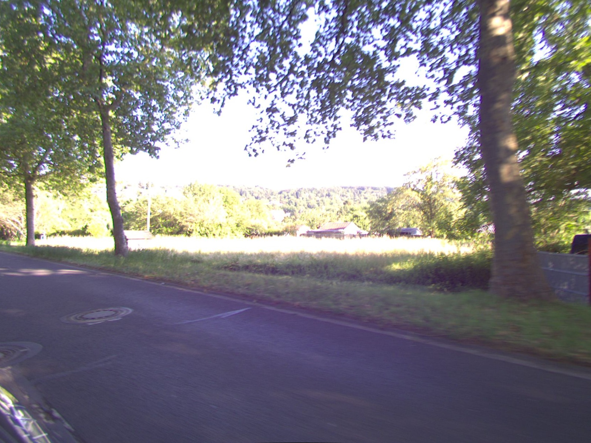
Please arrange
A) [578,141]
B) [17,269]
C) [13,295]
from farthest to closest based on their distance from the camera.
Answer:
[17,269] > [578,141] > [13,295]

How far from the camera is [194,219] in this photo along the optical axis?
60.6 meters

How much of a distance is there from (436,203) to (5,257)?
40660 mm

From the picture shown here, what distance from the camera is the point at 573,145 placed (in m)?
9.89

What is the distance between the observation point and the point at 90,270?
1208 cm

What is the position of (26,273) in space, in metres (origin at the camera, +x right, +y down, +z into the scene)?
(-8.17, 1.55, 11.39)

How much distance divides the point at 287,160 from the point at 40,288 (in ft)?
21.2

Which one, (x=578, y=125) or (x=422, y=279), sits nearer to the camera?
(x=578, y=125)

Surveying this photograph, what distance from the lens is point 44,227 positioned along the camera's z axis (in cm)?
6632

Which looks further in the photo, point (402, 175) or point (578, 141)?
point (402, 175)

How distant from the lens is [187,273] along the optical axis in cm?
986

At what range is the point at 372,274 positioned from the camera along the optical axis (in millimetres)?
17231

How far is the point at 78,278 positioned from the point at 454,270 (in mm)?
13307

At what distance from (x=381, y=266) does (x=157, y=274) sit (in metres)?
11.1

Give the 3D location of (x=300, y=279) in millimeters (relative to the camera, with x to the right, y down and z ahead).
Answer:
(259, 2599, 17057)

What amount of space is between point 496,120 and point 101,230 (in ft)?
208

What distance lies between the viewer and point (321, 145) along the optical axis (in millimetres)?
12498

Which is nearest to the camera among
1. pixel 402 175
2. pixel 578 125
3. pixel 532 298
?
pixel 578 125

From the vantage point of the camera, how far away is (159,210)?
5790cm

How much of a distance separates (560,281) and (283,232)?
4710 centimetres

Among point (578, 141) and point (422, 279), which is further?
point (422, 279)

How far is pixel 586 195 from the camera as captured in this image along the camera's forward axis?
9.47 m

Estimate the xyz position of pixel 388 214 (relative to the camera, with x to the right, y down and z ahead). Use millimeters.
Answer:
(13398, -942, 52584)
